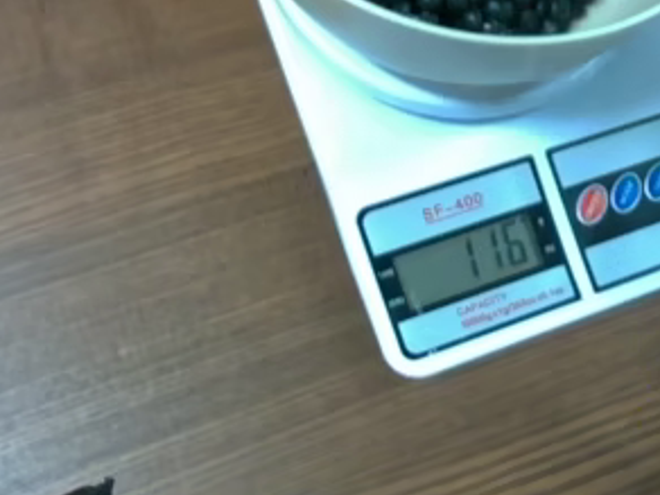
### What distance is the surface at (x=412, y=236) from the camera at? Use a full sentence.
The distance from the camera to the surface at (x=412, y=236) is 258 millimetres.

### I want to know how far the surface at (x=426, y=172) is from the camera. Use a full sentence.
The distance from the camera to the surface at (x=426, y=172) is 260 millimetres.

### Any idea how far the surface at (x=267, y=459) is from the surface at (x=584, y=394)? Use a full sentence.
The surface at (x=267, y=459) and the surface at (x=584, y=394) sit about 117 millimetres from each other.

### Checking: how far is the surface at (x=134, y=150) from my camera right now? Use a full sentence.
From the lens, the surface at (x=134, y=150) is about 290 millimetres away.

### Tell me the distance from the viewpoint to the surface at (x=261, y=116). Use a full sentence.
From the viewpoint of this photo, the surface at (x=261, y=116) is 291 millimetres away.

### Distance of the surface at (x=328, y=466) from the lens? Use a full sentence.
From where the picture was taken, the surface at (x=328, y=466) is about 261 millimetres away.

